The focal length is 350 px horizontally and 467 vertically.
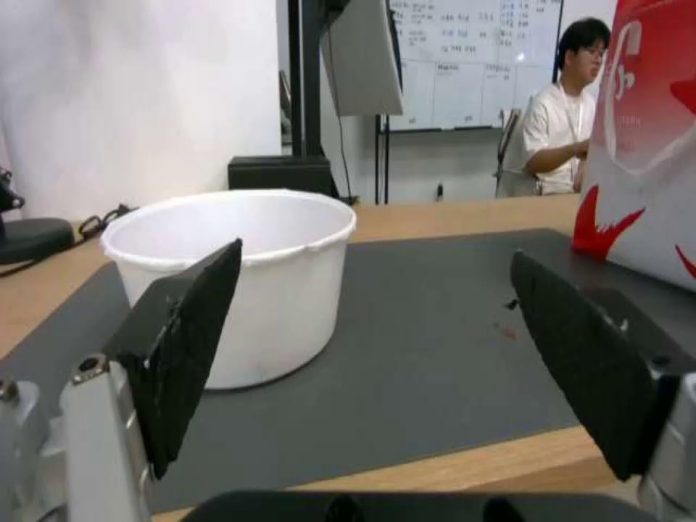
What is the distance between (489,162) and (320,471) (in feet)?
11.413

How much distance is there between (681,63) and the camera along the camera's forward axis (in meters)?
0.379

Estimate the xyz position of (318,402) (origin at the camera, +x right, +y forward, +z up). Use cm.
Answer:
(-2.3, 27.9, -8.4)

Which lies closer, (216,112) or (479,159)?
(216,112)

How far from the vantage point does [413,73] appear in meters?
2.847

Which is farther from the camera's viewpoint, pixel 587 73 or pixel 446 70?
pixel 446 70

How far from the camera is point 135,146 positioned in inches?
28.87

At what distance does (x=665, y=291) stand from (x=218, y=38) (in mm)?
820

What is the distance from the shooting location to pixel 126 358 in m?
0.075

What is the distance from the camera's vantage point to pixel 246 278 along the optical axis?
0.251 meters

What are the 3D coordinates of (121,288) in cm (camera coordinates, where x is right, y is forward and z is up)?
(-29.1, 44.9, -2.5)

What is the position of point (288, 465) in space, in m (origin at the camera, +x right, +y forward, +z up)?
(-0.038, 0.231, -0.101)

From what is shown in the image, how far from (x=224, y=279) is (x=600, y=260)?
0.601 metres

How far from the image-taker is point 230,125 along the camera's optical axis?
76.2cm

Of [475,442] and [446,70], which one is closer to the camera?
[475,442]

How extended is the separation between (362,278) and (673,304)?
374mm

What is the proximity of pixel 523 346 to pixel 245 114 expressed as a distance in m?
0.652

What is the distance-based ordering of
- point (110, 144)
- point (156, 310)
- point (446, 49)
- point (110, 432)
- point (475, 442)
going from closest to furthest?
point (110, 432) → point (156, 310) → point (475, 442) → point (110, 144) → point (446, 49)

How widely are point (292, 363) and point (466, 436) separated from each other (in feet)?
0.475

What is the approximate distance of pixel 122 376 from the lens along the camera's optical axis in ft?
0.238

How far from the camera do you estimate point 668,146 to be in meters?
0.407

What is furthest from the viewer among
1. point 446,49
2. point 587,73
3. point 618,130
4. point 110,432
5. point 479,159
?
point 479,159

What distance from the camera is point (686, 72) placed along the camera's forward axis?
376mm
